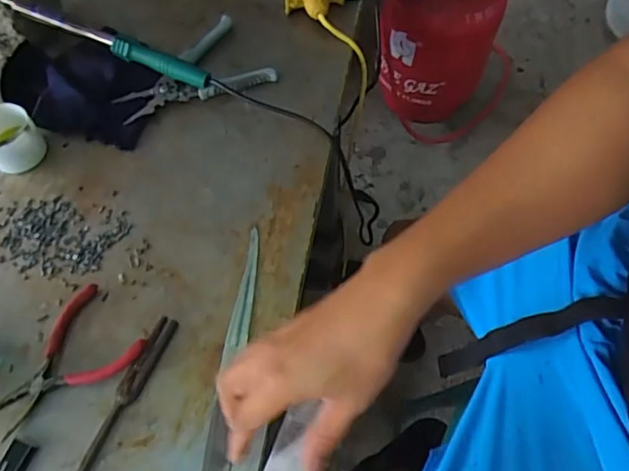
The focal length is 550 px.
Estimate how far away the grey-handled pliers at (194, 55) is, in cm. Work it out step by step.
Opposite edges: (112, 104), (227, 15)
Real size across the line of sight ≈ 18.3 cm
Apparent size = √((227 − 112)² + (104 − 15)²) = 145 px
Depth = focal length × real size ÷ apparent size = 550 × 18.3 ÷ 145 = 69.4 cm
